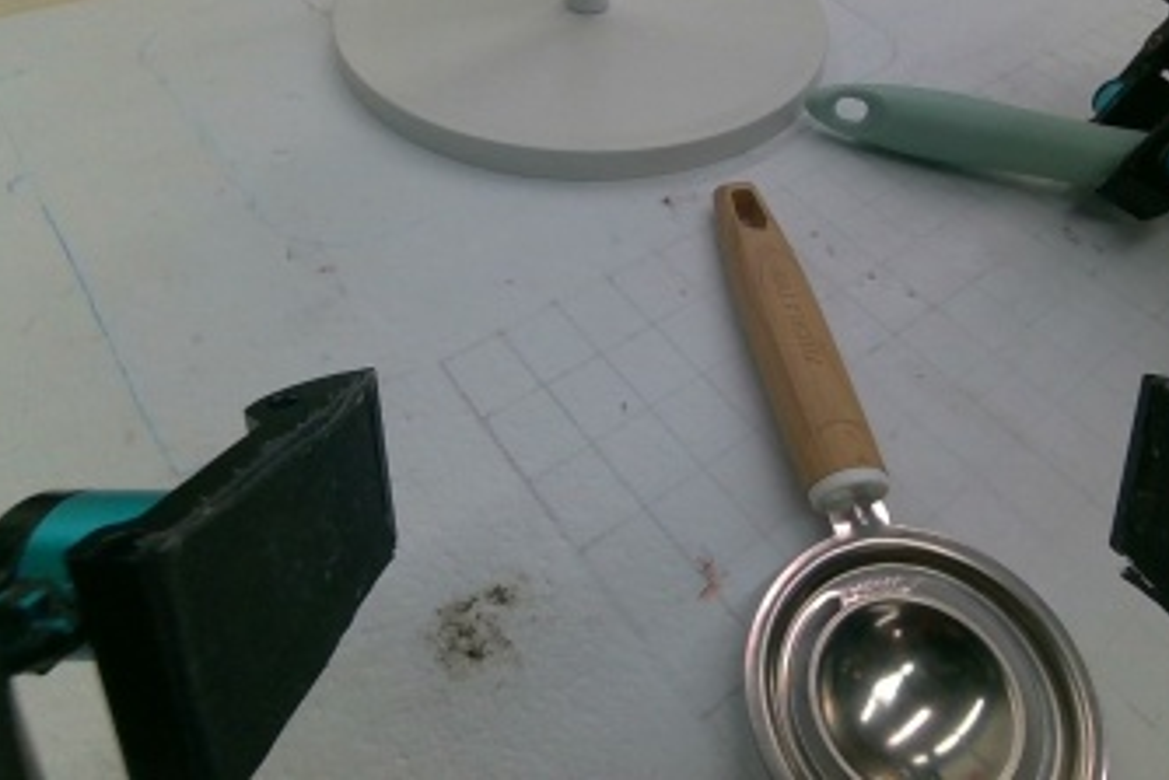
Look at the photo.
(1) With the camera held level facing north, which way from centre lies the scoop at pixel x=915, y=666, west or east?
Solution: East.
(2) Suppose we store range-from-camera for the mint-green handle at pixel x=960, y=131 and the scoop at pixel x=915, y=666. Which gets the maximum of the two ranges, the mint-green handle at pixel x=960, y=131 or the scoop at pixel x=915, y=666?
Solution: The mint-green handle.
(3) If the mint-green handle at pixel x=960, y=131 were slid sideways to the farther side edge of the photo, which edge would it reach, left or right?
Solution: Left.
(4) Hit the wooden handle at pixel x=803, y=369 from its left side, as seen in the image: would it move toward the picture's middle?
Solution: No.
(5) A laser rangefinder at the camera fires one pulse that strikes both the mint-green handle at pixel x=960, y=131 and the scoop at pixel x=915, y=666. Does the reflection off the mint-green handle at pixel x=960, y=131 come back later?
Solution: Yes.
